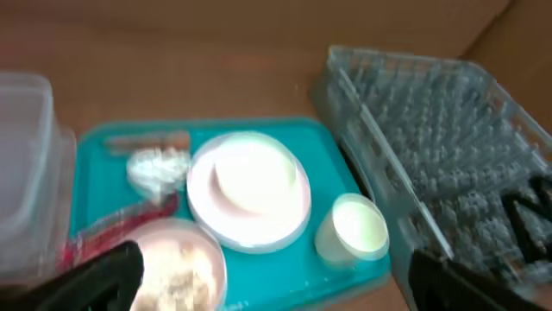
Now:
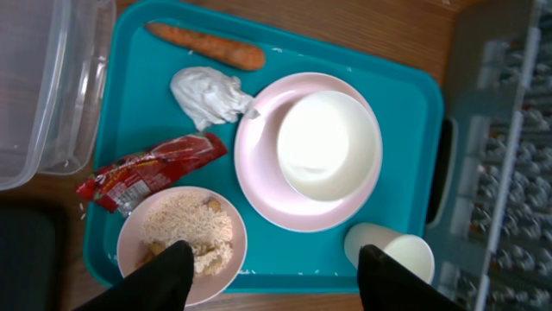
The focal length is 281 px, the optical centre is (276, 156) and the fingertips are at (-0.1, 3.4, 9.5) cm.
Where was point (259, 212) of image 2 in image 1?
[229, 244]
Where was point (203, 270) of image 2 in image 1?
[193, 304]
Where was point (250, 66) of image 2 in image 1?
[181, 144]
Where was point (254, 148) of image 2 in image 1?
[204, 194]
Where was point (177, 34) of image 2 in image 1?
[124, 140]
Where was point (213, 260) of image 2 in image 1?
[199, 289]
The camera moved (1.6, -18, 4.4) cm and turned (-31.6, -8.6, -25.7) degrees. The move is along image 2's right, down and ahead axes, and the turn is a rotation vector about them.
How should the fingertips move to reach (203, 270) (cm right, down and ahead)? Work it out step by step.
Same point in image 1: (193, 304)
Lens distortion: small
Corrected for the turn = (193, 304) rotated by (31.6, 8.6, 25.7) degrees = (226, 105)
Disparity in y = 105 - 270 = -165 px
Pixels from centre = 105 - 156 = -51 px
Depth = (focal length × move down - pixels from centre × move ahead) / disparity = (281 × (-18) - (-51) × 4.4) / (-165) = (-5058 - (-224.4)) / (-165) = -4833.6 / (-165) = 29.3 cm
Right of the camera = (x - centre x) × depth / focal length = (203 - 276) × 29.3 / 281 = -7.6 cm
Down from the camera = (y - centre y) × depth / focal length = (270 - 156) × 29.3 / 281 = 11.9 cm
Offset = (right, down, depth) - fingertips = (-7.6, 11.9, 29.3) - (-0.1, 3.4, 9.5) = (-7.5, 8.5, 19.8) cm
Would the fingertips close on that exact spot? no
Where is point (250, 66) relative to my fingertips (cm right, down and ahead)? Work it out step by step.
Same point in image 1: (181, 144)
Lens distortion: small
Corrected for the turn = (181, 144) rotated by (31.6, 8.6, 25.7) degrees = (266, -67)
Disparity in y = -67 - 66 = -133 px
Pixels from centre = -67 - 156 = -223 px
Depth = (focal length × move down - pixels from centre × move ahead) / disparity = (281 × (-18) - (-223) × 4.4) / (-133) = (-5058 - (-981.2)) / (-133) = -4076.8 / (-133) = 30.7 cm
Right of the camera = (x - centre x) × depth / focal length = (250 - 276) × 30.7 / 281 = -2.8 cm
Down from the camera = (y - centre y) × depth / focal length = (66 - 156) × 30.7 / 281 = -9.8 cm
Offset = (right, down, depth) - fingertips = (-2.8, -9.8, 30.7) - (-0.1, 3.4, 9.5) = (-2.7, -13.2, 21.2) cm
Would the fingertips close on that exact spot? no
